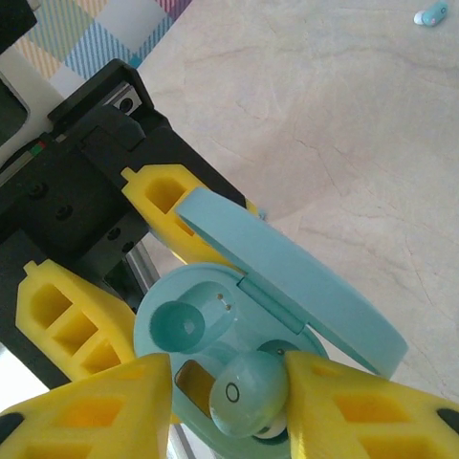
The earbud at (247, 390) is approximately 1.8cm in width.
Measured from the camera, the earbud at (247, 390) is 8.0cm away.
